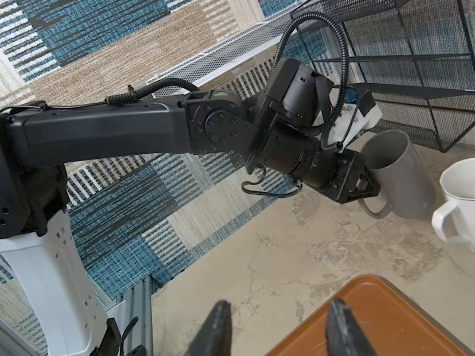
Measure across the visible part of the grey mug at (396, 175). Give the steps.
Actual size: about 12.6 cm
Edges: (396, 130), (397, 215)
Size in pixels = sqrt((397 - 396)^2 + (215 - 130)^2) = 85 px
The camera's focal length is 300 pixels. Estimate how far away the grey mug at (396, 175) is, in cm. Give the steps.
Depth = focal length * actual size / size in pixels = 300 * 12.6 / 85 = 44.5 cm
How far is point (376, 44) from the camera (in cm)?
73.8
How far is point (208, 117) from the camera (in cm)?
32.3
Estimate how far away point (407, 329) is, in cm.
38.8
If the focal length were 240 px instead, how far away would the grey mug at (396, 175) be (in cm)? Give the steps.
Depth = focal length * actual size / size in pixels = 240 * 12.6 / 85 = 35.6 cm
